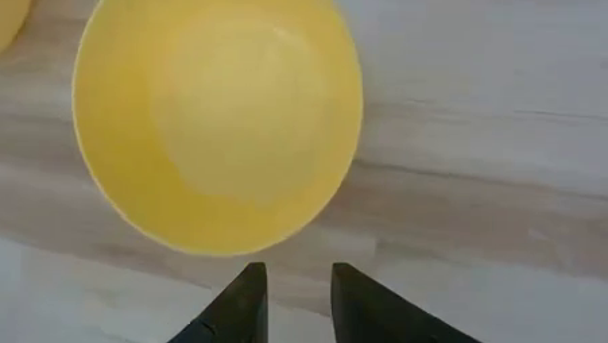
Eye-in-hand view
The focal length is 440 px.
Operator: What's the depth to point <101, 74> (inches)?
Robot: Point <101, 74> sits about 7.2 in away.
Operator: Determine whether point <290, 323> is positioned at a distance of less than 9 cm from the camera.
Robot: Nope.
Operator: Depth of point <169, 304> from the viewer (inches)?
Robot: 9.3 in or so.
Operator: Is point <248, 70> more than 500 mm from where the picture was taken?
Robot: Nope.
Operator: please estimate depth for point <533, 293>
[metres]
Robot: Looks like 0.200 m.
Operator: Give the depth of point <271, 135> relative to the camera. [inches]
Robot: 8.3 in or so.
